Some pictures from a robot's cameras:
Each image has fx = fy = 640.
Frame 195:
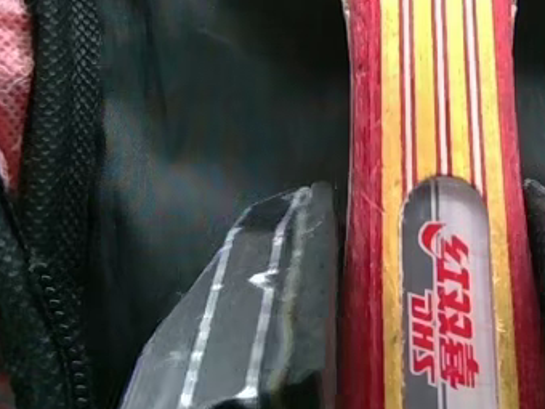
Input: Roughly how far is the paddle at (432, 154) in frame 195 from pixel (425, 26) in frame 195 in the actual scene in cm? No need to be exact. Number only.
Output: 2
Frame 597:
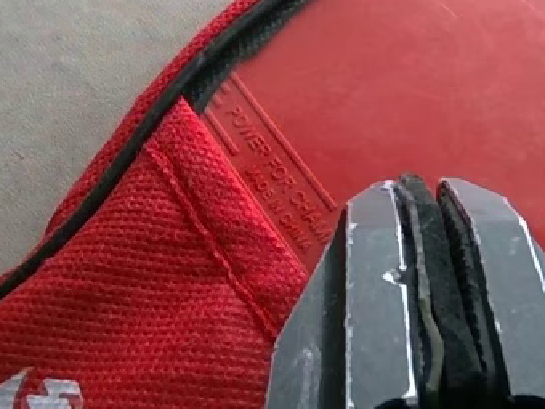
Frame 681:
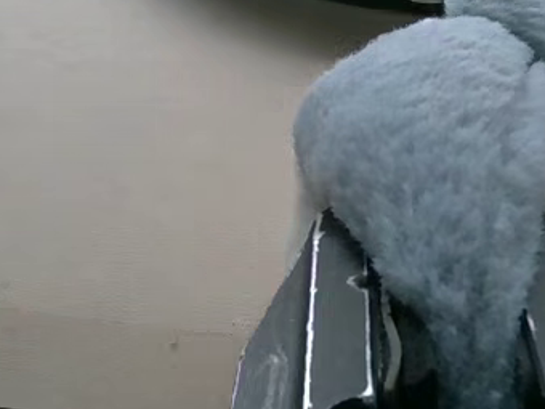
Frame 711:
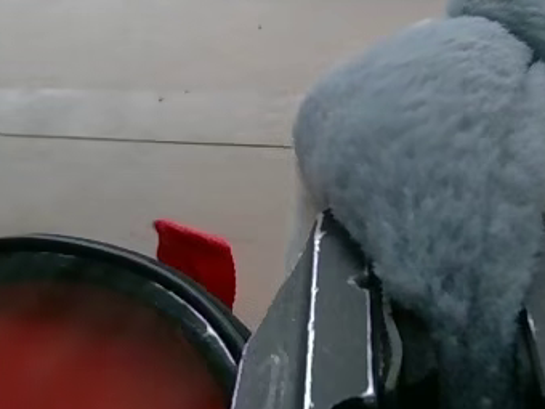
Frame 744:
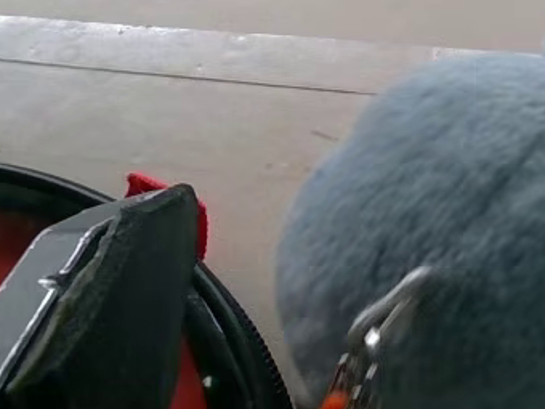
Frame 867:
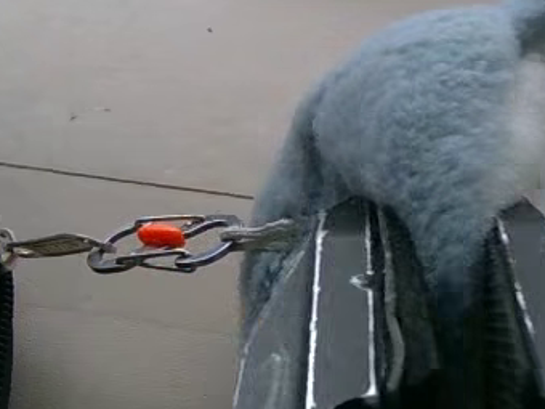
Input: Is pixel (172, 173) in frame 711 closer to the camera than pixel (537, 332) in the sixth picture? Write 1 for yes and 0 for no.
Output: 0
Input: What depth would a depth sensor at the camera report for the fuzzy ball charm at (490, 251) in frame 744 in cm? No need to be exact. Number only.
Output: 9
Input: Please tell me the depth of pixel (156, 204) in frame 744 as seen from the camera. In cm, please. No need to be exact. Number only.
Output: 9
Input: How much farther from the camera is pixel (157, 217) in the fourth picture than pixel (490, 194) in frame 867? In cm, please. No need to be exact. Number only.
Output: 11
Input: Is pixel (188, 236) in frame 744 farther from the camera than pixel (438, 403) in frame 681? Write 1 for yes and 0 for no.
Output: 1
